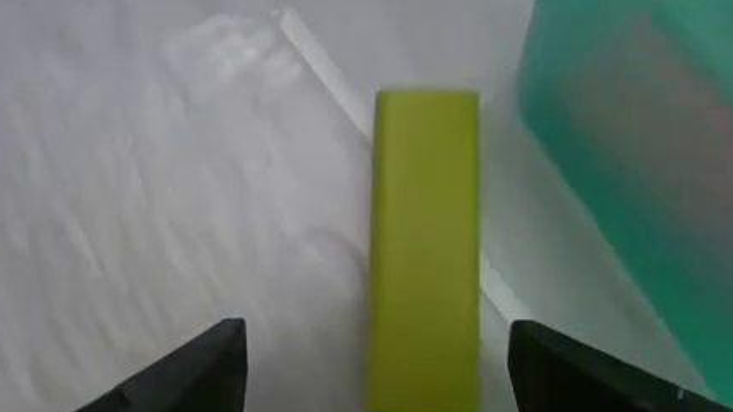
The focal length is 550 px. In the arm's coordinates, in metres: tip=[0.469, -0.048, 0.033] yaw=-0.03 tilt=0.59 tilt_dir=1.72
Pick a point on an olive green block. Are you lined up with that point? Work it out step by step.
Olive green block: at (426, 249)
Where the gripper would land: (378, 346)
Offset right in the picture ≈ 0.011 m
Offset up in the picture ≈ 0.022 m
Picture right, in the arm's axes = (cos(yaw), sin(yaw)) = (cos(-0.03), sin(-0.03)) = (1.000, -0.030)
Picture up, in the arm's axes = (-sin(yaw), cos(yaw)) = (0.030, 1.000)
Move = offset right × picture right + offset up × picture up = 0.011 × (1.000, -0.030) + 0.022 × (0.030, 1.000) = (0.012, 0.022) m
New position = tip + move = (0.469, -0.048) + (0.012, 0.022) = (0.481, -0.026) m
Distance to move = √(0.012² + 0.022²) = 0.025 m
Lined up (within 0.02 m)? 0.025 ≥ 0.02, so no
